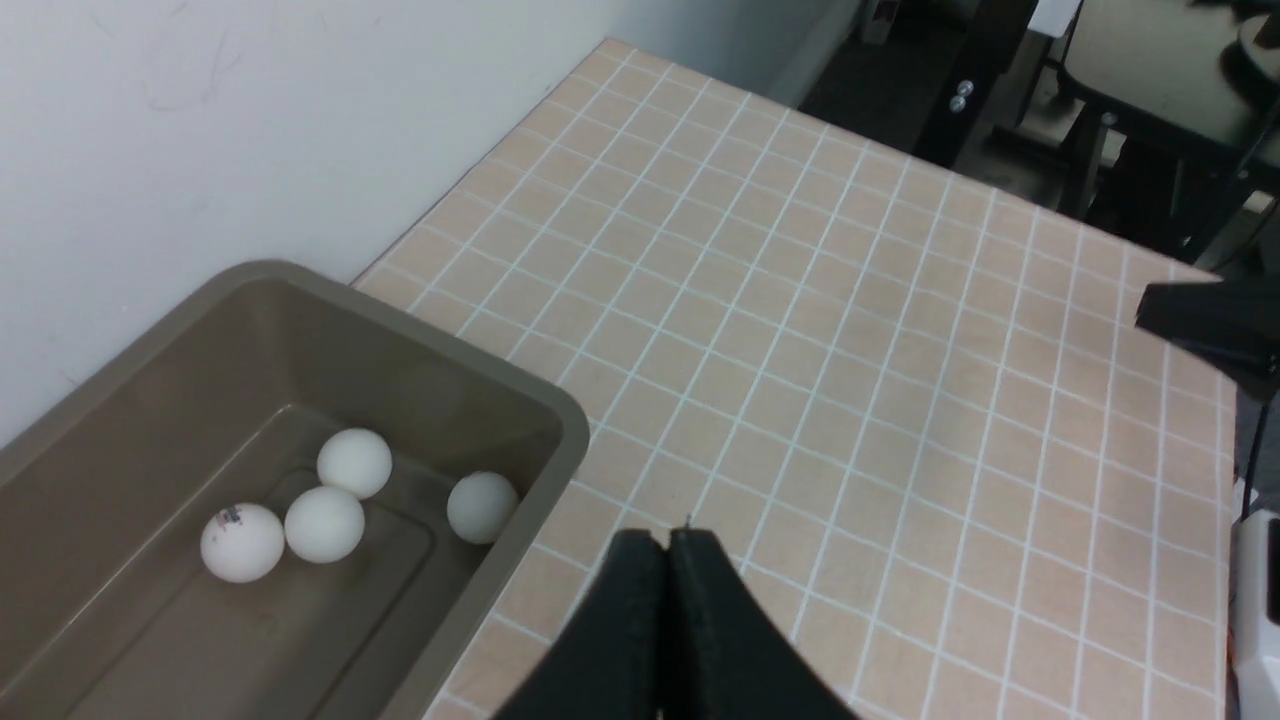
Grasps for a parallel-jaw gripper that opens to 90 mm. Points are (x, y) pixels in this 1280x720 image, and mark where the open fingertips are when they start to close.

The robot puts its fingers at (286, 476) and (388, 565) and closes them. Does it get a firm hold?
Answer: Yes

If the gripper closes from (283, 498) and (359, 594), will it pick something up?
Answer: Yes

